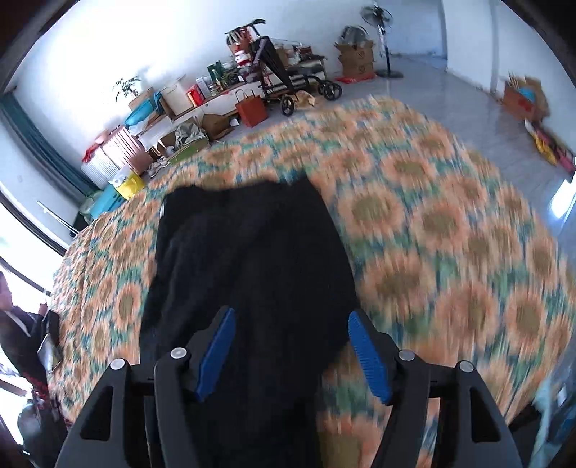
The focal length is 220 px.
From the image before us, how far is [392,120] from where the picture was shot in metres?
0.32

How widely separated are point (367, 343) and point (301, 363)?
0.333ft

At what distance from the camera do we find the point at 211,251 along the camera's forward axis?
0.787 feet

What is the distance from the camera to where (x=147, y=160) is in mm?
1939

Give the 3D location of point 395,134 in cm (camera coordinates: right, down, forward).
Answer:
(17.4, -19.3, 29.6)

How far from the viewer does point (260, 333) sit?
18.2 cm

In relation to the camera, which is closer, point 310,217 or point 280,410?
point 280,410

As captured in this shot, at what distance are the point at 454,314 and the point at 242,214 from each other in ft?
0.85

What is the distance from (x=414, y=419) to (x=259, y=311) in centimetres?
16.5

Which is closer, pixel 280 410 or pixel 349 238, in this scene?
pixel 280 410

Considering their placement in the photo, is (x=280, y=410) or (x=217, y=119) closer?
(x=280, y=410)

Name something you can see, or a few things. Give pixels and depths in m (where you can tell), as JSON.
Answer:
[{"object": "sunflower cloth", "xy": [431, 223], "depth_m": 0.204}, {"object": "stroller", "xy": [288, 79]}, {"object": "fan", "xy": [376, 17]}]

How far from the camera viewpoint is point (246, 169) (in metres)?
0.35

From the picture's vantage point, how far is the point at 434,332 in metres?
0.15

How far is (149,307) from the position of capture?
0.23m

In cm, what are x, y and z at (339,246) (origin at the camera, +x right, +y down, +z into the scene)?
(5.0, -0.5, 21.8)

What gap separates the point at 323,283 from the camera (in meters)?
0.20

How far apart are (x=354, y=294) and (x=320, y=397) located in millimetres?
97
